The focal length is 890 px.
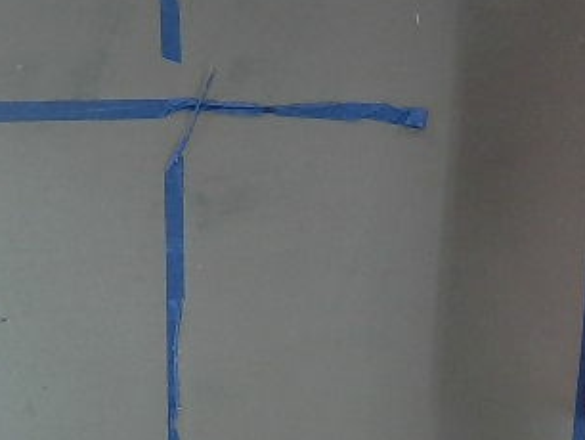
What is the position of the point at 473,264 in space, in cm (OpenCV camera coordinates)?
(9.9, 2.5, 50.2)

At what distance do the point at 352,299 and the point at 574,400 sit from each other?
0.481ft

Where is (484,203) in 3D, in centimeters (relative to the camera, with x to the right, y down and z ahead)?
(10.3, -0.8, 49.9)

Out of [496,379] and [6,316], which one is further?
[496,379]

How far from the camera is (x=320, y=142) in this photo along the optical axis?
477mm

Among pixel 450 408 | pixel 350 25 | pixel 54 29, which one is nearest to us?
pixel 54 29

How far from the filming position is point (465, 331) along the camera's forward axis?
50.6 centimetres

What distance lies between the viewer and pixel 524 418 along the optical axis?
520 millimetres

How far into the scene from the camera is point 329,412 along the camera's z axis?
0.497m

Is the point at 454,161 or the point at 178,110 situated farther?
the point at 454,161

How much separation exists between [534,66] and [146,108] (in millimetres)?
206

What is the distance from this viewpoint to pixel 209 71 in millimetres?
462

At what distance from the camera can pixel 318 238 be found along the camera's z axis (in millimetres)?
483

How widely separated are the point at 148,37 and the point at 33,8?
58mm

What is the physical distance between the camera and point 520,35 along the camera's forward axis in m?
0.491

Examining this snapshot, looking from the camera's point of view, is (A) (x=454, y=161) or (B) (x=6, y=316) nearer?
(B) (x=6, y=316)

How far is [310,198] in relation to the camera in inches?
18.89

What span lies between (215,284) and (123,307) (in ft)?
0.167

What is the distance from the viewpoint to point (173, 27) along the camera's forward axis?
456 millimetres

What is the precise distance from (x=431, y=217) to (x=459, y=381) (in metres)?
0.096

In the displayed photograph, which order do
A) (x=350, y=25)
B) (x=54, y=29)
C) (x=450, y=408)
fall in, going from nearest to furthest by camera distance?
(x=54, y=29) < (x=350, y=25) < (x=450, y=408)

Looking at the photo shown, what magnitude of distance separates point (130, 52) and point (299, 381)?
198mm

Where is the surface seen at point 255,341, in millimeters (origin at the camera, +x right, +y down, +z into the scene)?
(-20, 66, 483)
